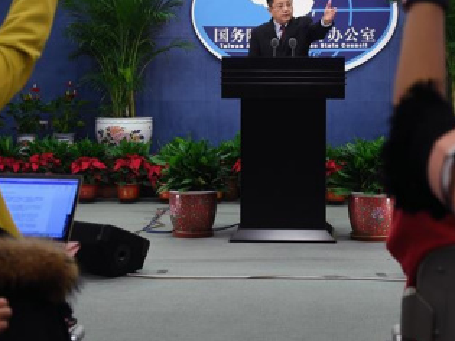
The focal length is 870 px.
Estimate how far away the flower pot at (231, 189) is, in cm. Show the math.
Endpoints: (232, 176), (230, 201)
Physical size ≈ 22.5 cm
Apparent size = √((232 − 230)² + (201 − 176)²) = 25 px
Depth = focal length × physical size ÷ apparent size = 870 × 22.5 ÷ 25 = 783.0 cm
